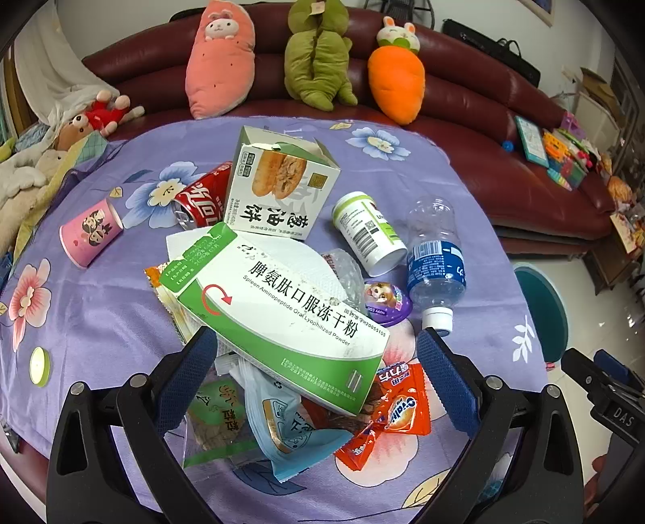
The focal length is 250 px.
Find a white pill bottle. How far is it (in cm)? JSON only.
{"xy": [367, 233], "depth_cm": 25.0}
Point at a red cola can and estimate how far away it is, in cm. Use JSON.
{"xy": [201, 198], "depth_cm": 25.2}
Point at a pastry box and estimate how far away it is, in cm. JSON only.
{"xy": [277, 185], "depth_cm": 22.3}
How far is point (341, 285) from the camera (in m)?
0.219
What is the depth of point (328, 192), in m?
0.240
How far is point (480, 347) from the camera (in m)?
0.222
